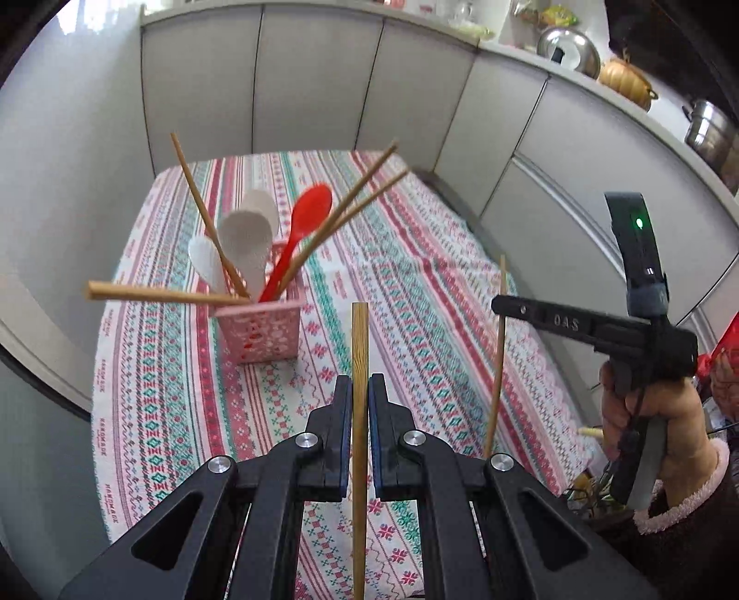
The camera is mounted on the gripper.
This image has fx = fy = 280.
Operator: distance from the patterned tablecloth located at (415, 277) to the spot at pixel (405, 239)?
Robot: 8.8 centimetres
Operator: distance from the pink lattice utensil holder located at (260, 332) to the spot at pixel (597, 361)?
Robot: 85.1 centimetres
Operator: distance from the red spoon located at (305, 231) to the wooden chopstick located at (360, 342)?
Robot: 11.1 centimetres
